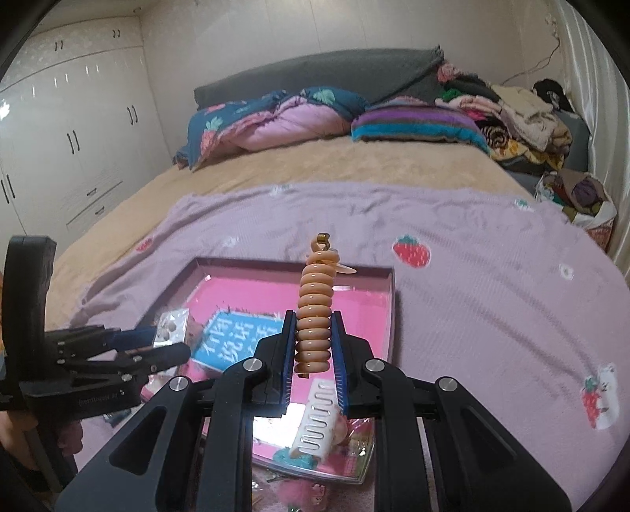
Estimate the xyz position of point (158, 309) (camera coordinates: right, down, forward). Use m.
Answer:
(-0.219, 0.072, 0.285)

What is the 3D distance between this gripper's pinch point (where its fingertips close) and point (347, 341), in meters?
0.039

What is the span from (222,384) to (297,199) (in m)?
0.483

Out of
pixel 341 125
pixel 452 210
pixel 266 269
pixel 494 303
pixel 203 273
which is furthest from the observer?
pixel 341 125

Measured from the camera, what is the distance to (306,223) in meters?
0.434

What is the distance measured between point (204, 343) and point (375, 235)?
0.957 ft

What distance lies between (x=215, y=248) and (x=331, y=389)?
33.7 centimetres

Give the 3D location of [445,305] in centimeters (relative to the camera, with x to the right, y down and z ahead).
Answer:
(15.2, 5.4, 24.4)

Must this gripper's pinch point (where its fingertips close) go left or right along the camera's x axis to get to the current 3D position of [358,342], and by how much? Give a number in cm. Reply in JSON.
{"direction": "right", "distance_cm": 1.7}

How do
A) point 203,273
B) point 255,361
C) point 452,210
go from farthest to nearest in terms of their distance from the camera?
1. point 452,210
2. point 203,273
3. point 255,361

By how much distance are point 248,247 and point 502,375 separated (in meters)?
0.402

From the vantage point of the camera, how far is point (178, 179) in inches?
43.85

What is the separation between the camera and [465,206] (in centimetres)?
40.4

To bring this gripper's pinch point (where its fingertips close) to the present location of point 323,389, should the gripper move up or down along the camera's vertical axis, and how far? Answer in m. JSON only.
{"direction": "down", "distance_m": 0.067}

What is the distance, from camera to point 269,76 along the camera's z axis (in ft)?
5.090

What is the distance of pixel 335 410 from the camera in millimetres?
155

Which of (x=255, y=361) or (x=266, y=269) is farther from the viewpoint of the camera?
(x=266, y=269)

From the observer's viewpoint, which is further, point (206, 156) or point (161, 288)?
point (206, 156)

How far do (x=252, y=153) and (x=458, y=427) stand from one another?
50.48 inches

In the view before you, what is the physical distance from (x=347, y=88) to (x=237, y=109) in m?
0.913

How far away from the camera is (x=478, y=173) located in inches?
21.72

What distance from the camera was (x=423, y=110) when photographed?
82.7 centimetres

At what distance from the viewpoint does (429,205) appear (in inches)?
16.77

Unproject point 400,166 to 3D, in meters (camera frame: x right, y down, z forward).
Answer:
(0.257, -0.270, 0.641)

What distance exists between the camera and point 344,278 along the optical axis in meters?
0.296

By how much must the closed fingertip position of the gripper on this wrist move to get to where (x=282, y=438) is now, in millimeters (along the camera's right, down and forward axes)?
(-28, 120, 38)

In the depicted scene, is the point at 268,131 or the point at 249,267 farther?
the point at 268,131
